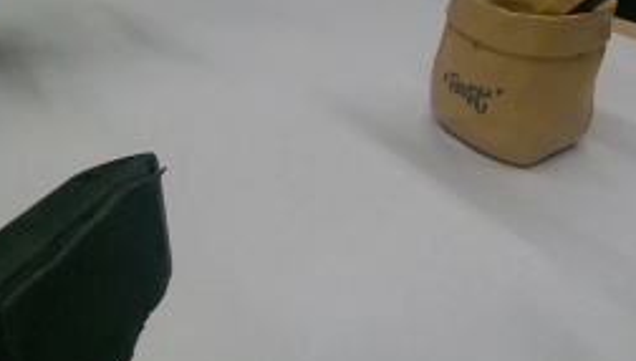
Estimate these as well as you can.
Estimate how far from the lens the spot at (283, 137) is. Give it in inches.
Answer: 11.6 inches
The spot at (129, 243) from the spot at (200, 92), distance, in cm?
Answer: 27.5 centimeters
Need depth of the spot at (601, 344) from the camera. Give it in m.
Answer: 0.174 meters
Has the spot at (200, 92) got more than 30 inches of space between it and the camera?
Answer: No
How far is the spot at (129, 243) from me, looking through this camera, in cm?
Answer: 8.0 centimeters
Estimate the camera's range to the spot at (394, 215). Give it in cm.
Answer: 23.6 centimeters
